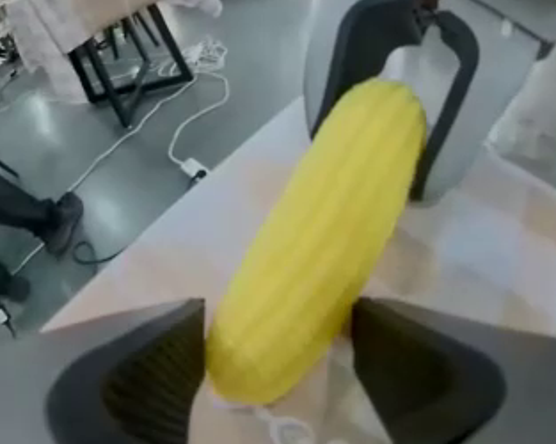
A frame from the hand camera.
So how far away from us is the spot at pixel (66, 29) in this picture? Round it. ~24 inches.
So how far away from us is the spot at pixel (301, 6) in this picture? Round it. ~67 inches.
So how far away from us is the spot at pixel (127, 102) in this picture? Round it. ~47 inches.
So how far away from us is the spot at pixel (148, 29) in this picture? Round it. ~59 inches.
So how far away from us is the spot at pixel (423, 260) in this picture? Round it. ~5 inches.
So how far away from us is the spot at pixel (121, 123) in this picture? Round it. ~46 inches.
